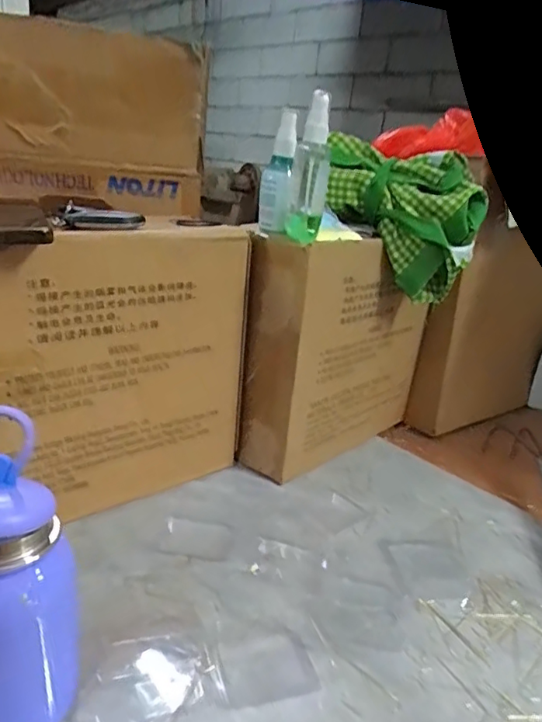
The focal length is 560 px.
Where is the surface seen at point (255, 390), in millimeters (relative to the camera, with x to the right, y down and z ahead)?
(-17, 33, 637)

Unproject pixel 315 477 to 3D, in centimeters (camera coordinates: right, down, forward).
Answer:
(5.3, 13.9, 65.9)

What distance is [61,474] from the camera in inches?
20.48

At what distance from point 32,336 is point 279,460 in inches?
11.71

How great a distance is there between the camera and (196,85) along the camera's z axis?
68.2cm

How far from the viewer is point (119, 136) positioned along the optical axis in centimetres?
69.8

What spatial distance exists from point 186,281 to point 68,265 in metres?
0.119

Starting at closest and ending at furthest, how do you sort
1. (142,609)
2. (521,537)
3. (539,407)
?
(142,609) < (521,537) < (539,407)

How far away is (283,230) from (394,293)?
0.177 meters

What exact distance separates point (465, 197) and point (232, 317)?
0.926ft

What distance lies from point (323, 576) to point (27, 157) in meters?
0.601

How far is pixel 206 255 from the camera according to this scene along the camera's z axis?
543mm

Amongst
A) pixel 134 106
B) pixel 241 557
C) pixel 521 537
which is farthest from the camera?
pixel 134 106

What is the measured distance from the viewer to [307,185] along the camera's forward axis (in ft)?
1.843

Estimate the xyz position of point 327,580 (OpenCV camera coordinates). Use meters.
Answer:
(0.050, 0.194, 0.491)

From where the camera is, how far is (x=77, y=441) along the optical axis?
20.55 inches

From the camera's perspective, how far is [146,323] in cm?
52.8

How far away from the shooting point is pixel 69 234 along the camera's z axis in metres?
0.477

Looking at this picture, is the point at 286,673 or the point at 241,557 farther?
the point at 241,557

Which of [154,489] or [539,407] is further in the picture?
[539,407]

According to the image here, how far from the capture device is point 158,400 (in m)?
0.569

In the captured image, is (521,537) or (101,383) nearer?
(101,383)

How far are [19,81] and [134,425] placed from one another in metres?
0.473
